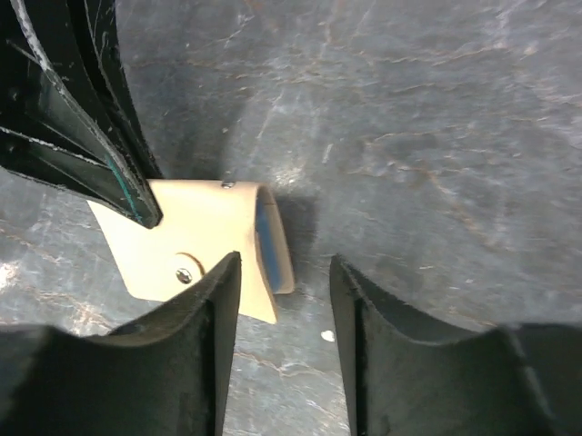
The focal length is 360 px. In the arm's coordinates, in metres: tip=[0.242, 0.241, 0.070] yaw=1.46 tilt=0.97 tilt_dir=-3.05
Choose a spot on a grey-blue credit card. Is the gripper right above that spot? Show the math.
Grey-blue credit card: pixel (265, 238)
Going straight down, the gripper lands at: (313, 255)
Gap right in the image ≈ -0.017 m
Gap up in the image ≈ 0.010 m
Image right, in the arm's axes = (cos(yaw), sin(yaw)) = (cos(1.46), sin(1.46)) = (0.111, 0.994)
Image up, in the arm's axes = (-sin(yaw), cos(yaw)) = (-0.994, 0.111)
Move = gap right × image right + gap up × image up = -0.017 × (0.111, 0.994) + 0.010 × (-0.994, 0.111) = (-0.012, -0.016) m
Goal = tip + move = (0.242, 0.241) + (-0.012, -0.016) = (0.230, 0.225) m
Distance to move = √((-0.012)² + (-0.016)²) = 0.02000 m
Lined up (within 0.02 m)? 0.02000 ≥ 0.02, so no
